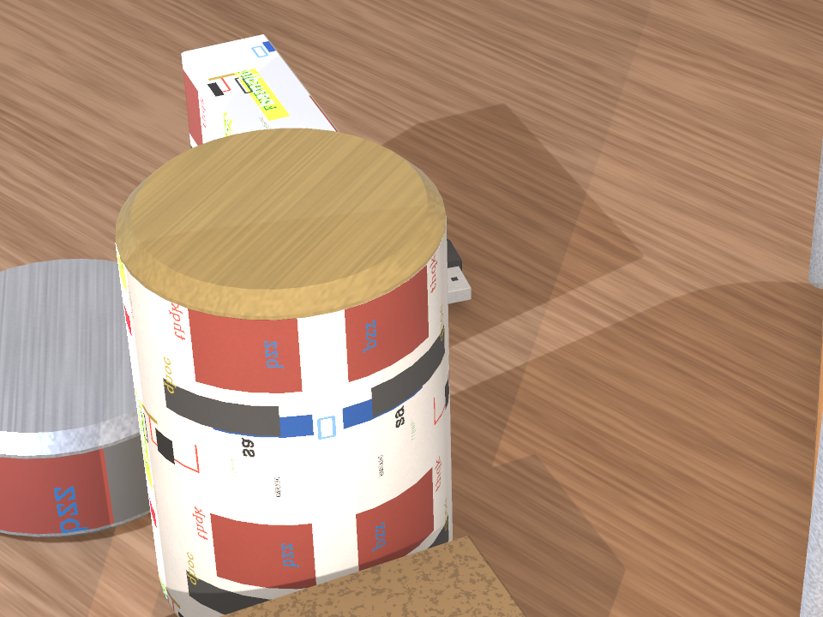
[INFO] 3D distance between the can @ (287, 362) and point (470, 581): 7.0 centimetres
[INFO] 3D distance between point (81, 342) and point (215, 128): 7.7 centimetres
[INFO] 3D distance between point (231, 323) and point (53, 454): 10.1 centimetres
[INFO] 3D distance between point (5, 176) and point (370, 290): 27.6 centimetres
[INFO] the can @ (287, 362) camera depth: 44.8 centimetres
[INFO] measured depth of point (81, 342): 55.5 centimetres
